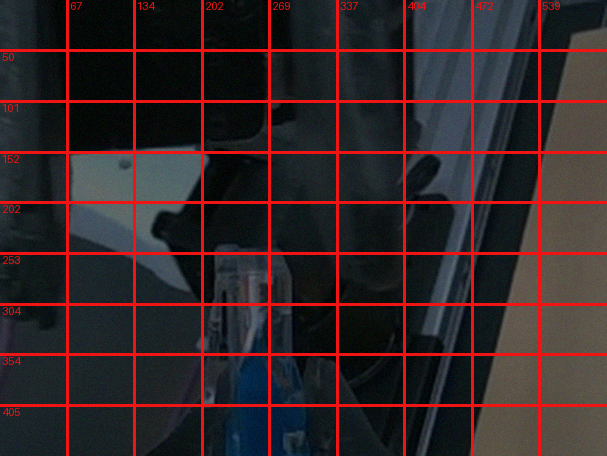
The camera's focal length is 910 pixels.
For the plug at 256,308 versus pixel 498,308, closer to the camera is the plug at 256,308.
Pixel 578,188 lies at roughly 486 millimeters from the camera.
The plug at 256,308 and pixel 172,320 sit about 492 millimeters from each other.
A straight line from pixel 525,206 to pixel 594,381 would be 122 millimeters long.
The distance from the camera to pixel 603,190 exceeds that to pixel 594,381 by 65 millimeters.
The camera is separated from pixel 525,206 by 501 millimeters.
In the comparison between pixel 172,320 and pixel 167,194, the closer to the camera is pixel 167,194.
